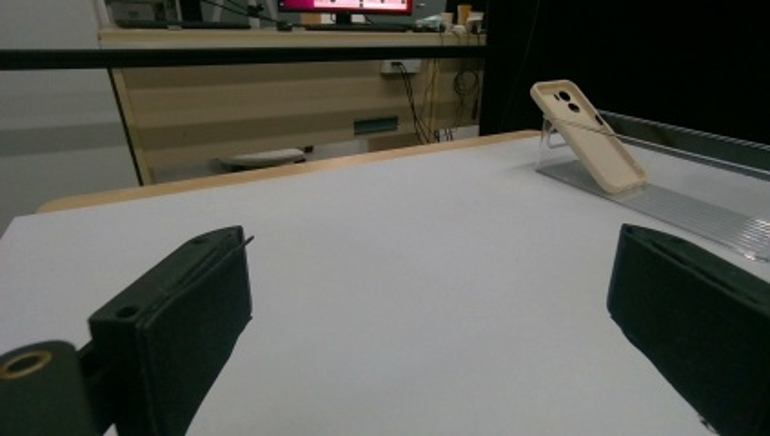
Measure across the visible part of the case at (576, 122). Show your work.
True size ≈ 17.2 cm
Edges: (543, 81), (629, 189)
Apparent size = √((629 - 543)² + (189 - 81)²) = 138 px
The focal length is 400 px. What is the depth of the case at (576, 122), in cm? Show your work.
Depth = focal length × true size / apparent size = 400 × 17.2 / 138 = 49.9 cm
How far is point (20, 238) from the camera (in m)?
0.337
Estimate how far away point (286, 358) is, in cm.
22.5
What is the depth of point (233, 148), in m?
1.455
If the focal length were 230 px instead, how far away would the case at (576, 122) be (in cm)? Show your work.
Depth = focal length × true size / apparent size = 230 × 17.2 / 138 = 28.7 cm
